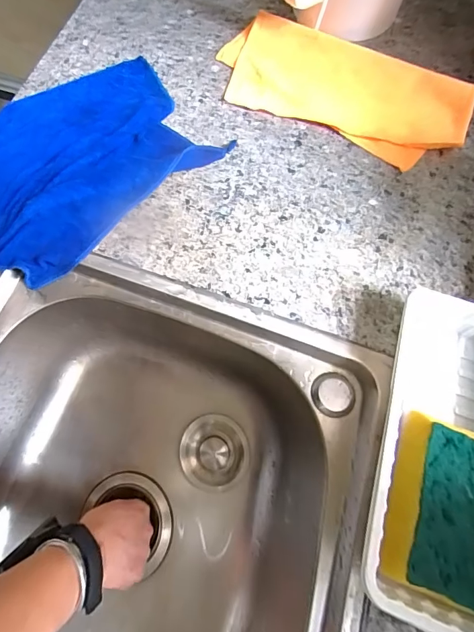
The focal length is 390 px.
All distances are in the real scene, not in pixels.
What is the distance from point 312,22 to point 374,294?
14.18 inches

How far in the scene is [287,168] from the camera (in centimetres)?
42.4

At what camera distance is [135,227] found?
0.395 metres

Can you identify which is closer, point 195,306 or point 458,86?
point 195,306

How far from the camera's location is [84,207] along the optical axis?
15.35 inches

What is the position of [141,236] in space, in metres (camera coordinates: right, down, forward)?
(-0.103, -0.087, 0.393)

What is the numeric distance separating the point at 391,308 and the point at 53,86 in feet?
1.544

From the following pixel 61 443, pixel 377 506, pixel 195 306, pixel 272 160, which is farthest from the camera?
pixel 61 443

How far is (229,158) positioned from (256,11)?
0.237 meters

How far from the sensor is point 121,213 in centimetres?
39.6

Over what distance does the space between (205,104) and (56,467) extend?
49.7cm

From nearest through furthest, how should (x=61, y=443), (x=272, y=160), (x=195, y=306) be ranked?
(x=195, y=306) < (x=272, y=160) < (x=61, y=443)

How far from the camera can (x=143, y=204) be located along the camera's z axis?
40.2 cm

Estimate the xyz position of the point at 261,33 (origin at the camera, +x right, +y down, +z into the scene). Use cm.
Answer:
(3.1, -37.4, 46.1)

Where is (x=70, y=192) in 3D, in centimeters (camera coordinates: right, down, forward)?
(-18.5, -13.7, 39.0)

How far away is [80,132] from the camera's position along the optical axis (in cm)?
40.7

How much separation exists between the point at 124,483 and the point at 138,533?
0.059 metres

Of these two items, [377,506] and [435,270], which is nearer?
[377,506]

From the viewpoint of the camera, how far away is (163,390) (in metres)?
0.547

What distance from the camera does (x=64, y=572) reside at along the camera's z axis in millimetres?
366

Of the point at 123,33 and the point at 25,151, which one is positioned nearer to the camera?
the point at 25,151

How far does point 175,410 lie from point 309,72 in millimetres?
468

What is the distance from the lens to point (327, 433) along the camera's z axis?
37.9cm
